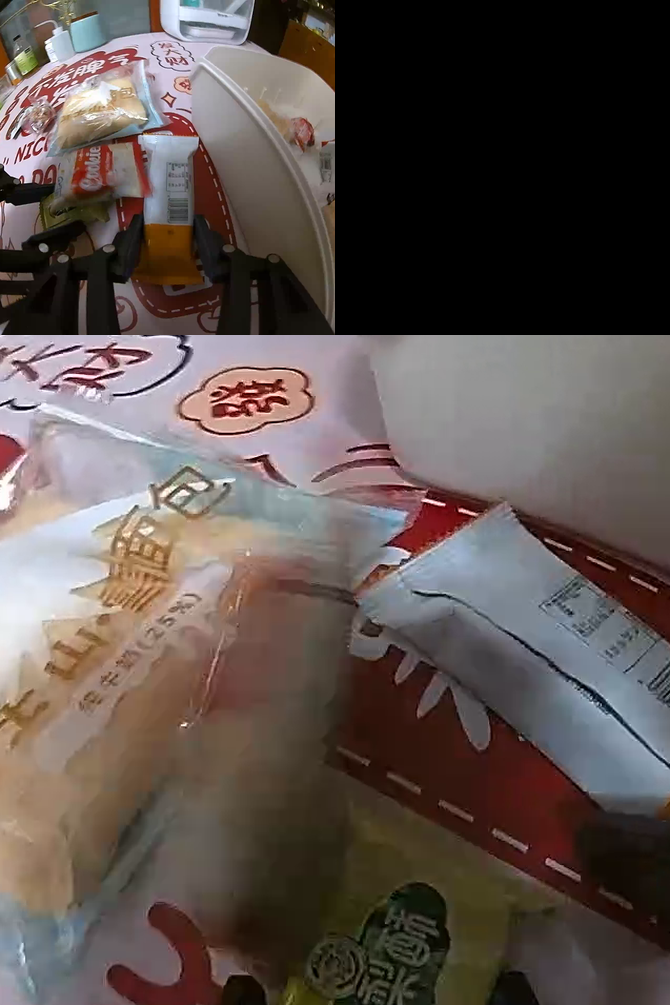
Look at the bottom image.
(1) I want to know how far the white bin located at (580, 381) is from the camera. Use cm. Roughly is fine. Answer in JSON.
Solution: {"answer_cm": 13}
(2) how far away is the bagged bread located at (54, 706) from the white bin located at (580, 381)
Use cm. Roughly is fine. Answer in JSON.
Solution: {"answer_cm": 13}
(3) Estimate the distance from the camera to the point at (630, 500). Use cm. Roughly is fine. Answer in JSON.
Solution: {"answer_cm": 15}
